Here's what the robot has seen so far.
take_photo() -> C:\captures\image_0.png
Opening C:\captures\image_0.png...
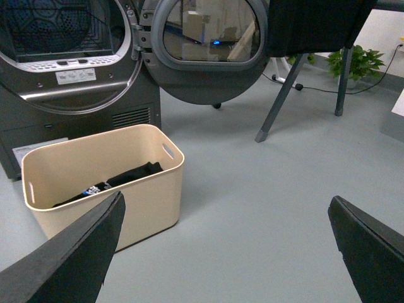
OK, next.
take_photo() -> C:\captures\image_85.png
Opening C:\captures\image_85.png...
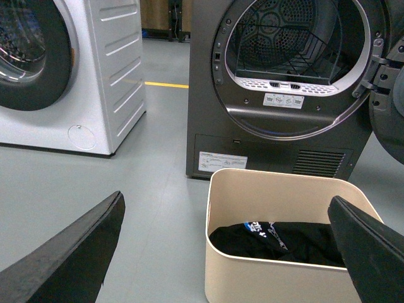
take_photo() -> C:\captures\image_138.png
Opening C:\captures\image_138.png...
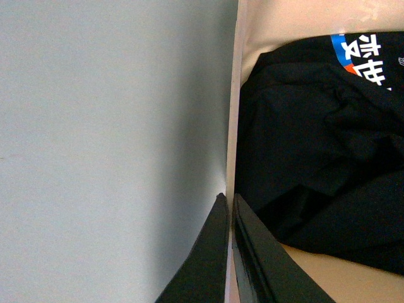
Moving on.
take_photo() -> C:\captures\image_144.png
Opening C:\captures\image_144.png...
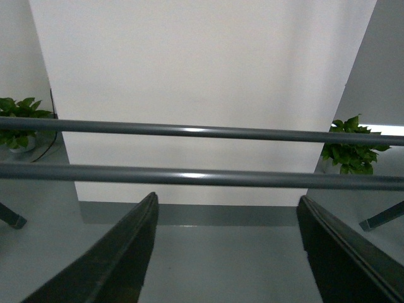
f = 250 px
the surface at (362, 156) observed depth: 123 cm
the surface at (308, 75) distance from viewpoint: 69 cm
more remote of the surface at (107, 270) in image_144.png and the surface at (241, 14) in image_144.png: the surface at (241, 14) in image_144.png
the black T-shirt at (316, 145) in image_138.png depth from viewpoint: 26 cm
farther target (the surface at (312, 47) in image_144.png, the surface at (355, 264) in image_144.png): the surface at (312, 47) in image_144.png
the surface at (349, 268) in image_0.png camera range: 9 cm
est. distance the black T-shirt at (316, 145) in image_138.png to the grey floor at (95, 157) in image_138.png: 26 cm
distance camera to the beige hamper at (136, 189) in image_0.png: 59 cm
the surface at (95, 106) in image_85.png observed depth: 96 cm
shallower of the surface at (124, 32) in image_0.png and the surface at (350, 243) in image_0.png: the surface at (350, 243) in image_0.png
